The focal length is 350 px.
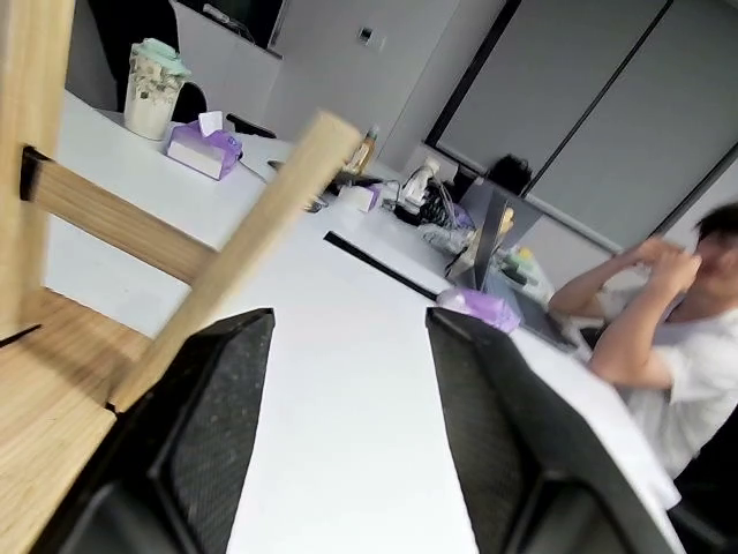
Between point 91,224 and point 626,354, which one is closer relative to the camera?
point 91,224

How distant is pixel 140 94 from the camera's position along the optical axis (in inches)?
22.33

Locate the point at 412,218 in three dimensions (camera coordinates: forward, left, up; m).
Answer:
(0.958, -0.134, 0.213)

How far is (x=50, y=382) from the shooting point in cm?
19.5

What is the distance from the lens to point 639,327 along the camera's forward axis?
2.258 feet

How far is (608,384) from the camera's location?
28.86 inches

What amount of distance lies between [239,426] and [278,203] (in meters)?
0.116

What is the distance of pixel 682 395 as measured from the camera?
0.729 m

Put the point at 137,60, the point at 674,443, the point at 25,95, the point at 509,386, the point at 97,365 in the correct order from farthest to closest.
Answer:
the point at 674,443, the point at 137,60, the point at 97,365, the point at 25,95, the point at 509,386

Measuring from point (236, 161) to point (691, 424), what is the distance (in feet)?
3.542

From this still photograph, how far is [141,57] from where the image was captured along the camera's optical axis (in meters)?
0.541

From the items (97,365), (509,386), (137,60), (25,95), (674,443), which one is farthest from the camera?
(674,443)

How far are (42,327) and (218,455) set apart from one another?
231 mm

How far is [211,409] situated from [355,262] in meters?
0.541

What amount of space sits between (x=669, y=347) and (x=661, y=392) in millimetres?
99

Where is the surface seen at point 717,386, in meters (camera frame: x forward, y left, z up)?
(0.705, -0.724, -0.183)

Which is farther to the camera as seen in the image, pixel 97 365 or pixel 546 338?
pixel 546 338

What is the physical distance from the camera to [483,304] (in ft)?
1.918

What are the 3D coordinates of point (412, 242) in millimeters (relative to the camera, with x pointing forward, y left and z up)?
(846, -118, 130)

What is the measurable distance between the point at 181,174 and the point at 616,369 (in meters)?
0.892

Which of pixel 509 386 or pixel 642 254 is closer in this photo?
pixel 509 386

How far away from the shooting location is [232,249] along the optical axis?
17.4 cm

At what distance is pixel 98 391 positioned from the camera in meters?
0.204
